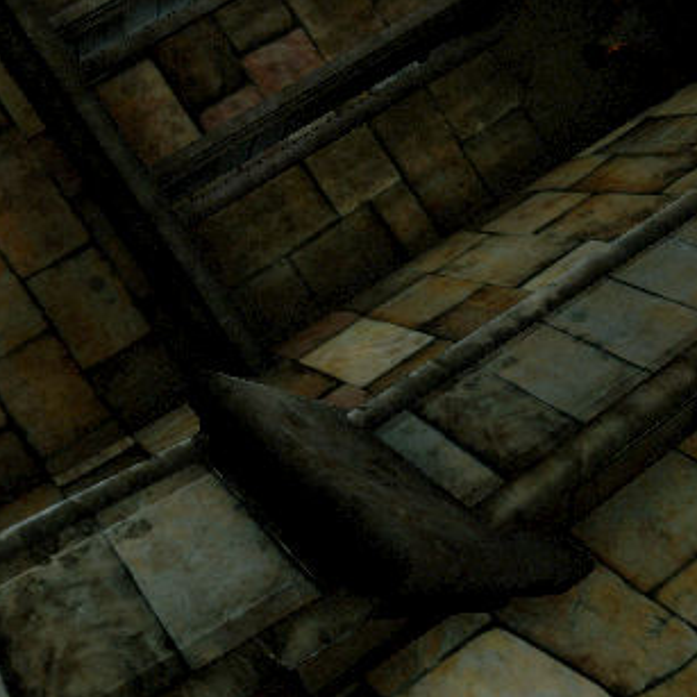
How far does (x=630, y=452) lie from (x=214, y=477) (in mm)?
1283

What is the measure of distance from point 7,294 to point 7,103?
1.05 m

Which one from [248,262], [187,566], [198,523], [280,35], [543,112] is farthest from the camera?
[543,112]

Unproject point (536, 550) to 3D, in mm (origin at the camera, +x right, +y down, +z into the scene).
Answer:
(522, 580, 2090)

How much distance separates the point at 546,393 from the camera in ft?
8.14

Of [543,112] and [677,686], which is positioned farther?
[543,112]

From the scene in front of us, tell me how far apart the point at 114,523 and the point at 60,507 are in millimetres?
188

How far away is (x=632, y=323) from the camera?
2.66 meters

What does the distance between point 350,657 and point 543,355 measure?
1.23 metres

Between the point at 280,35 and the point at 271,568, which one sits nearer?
the point at 271,568

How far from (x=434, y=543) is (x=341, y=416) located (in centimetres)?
85

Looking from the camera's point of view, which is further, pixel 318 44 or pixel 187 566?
pixel 318 44

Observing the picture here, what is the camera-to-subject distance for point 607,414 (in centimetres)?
232

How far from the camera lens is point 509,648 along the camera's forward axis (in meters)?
2.13

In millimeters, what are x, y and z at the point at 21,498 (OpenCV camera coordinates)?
(-1599, 724, 3293)

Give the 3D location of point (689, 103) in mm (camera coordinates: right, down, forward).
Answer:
(1860, -1307, 4831)

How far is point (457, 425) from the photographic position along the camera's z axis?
8.02 feet

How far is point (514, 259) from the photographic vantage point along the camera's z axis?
3.88 metres

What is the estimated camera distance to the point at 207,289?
3.82 metres

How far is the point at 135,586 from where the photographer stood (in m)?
1.80

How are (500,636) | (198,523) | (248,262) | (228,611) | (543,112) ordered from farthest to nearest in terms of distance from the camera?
(543,112), (248,262), (500,636), (198,523), (228,611)

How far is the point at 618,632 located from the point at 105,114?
3366mm

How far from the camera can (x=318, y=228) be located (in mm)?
4310
